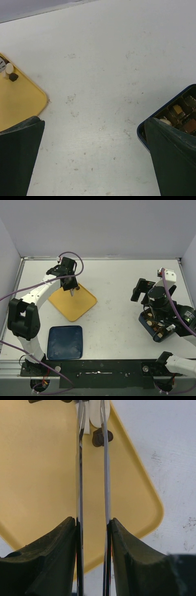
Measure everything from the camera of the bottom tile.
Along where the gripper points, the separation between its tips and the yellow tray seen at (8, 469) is 9.6 cm.
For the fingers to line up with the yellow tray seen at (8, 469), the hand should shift 11.6 cm left.
